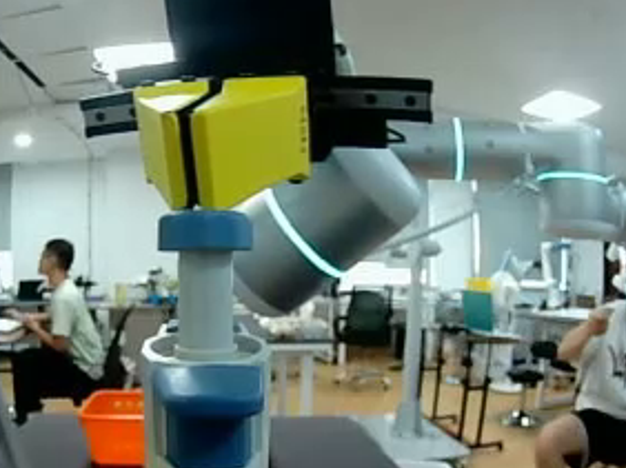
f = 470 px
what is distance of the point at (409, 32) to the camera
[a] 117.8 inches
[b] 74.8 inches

a

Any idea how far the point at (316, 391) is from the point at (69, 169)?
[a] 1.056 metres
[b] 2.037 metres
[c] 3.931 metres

c

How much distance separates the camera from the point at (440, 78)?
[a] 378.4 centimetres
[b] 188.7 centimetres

a

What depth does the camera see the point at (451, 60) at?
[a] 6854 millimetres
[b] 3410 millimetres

b

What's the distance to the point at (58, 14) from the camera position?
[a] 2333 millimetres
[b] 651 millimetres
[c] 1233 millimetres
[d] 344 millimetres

a

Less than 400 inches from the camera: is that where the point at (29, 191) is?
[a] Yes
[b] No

a

